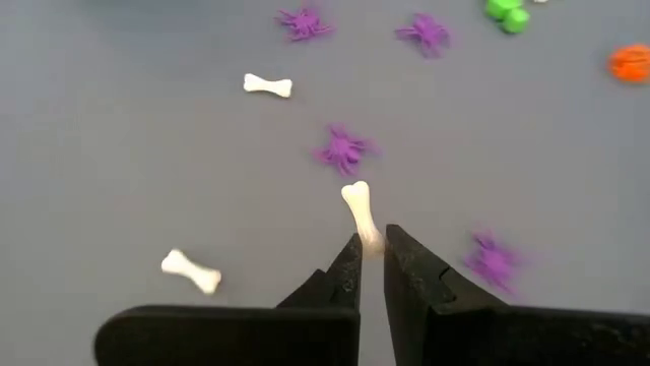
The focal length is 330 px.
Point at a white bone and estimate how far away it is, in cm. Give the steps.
Location: (177, 264)
Edges: (165, 257), (217, 285)
Span in pixels = √((217 - 165)² + (285 - 257)²) = 59 px
Actual span ≈ 2.5 cm
Distance = focal length · actual span / span in pixels = 330 · 2.5 / 59 = 14.0 cm
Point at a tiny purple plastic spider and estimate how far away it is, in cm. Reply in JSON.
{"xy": [493, 262], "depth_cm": 15.2}
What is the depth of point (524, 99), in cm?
19.2
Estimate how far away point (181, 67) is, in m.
0.178
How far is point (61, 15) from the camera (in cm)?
18.4
